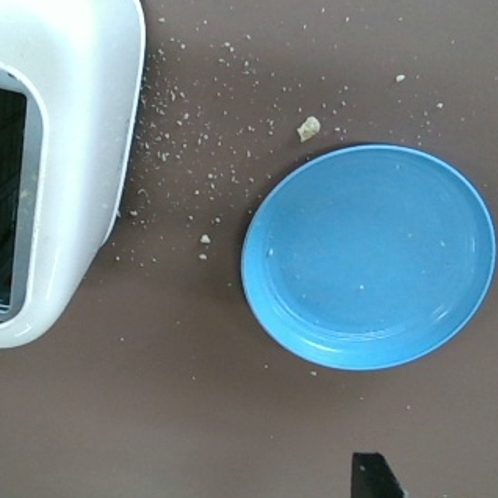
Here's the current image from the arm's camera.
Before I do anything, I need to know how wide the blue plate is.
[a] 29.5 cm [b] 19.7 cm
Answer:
b
